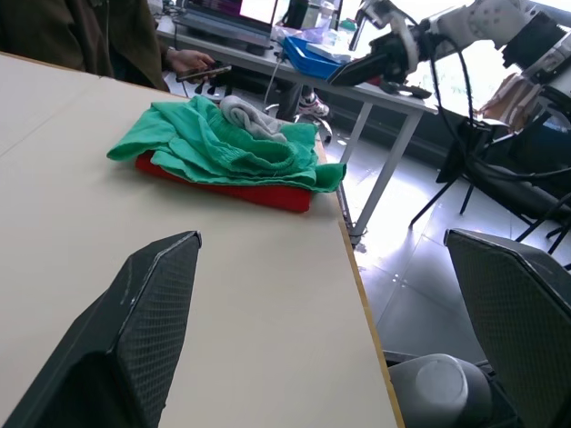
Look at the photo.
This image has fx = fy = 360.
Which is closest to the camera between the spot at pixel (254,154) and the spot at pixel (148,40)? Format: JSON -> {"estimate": "spot at pixel (254,154)"}
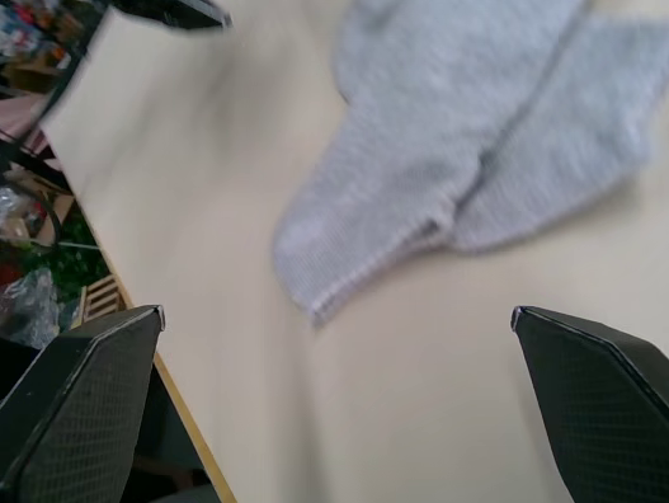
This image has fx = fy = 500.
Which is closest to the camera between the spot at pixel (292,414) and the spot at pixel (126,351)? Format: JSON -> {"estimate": "spot at pixel (126,351)"}
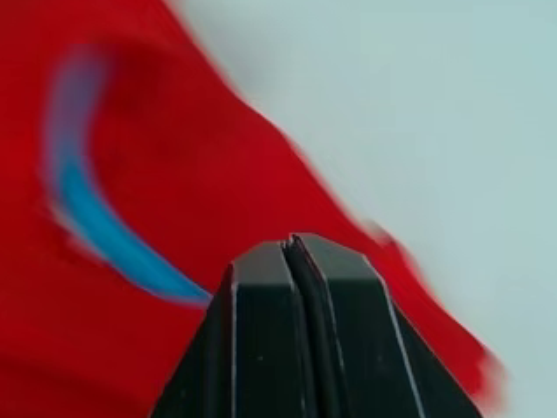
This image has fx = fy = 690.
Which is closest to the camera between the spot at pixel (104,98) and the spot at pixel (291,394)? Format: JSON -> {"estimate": "spot at pixel (291,394)"}
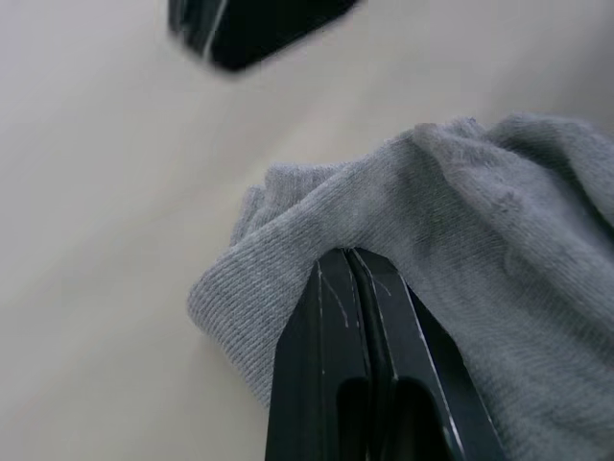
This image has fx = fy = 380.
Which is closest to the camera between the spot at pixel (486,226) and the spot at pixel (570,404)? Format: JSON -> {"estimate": "spot at pixel (570,404)"}
